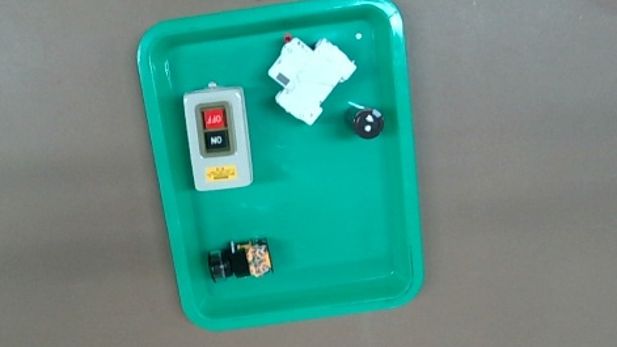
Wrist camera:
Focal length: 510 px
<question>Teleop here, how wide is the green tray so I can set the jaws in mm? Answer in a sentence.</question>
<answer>My estimate is 262 mm.</answer>
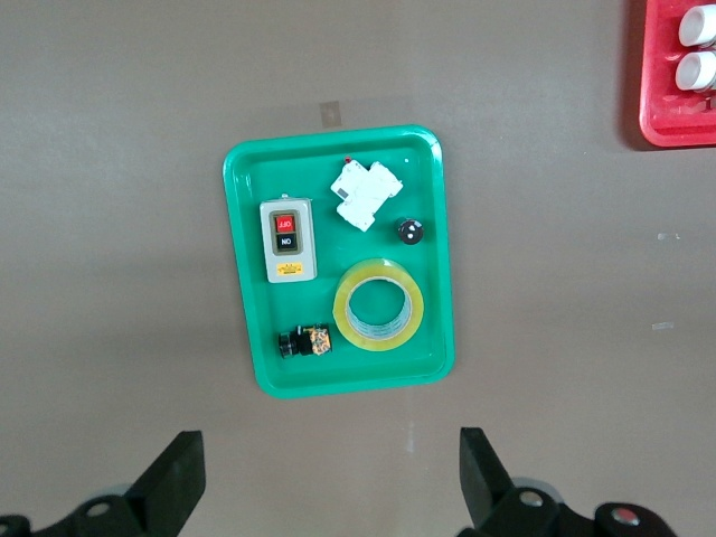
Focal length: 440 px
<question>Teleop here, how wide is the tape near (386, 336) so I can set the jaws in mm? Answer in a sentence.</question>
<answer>My estimate is 111 mm.</answer>
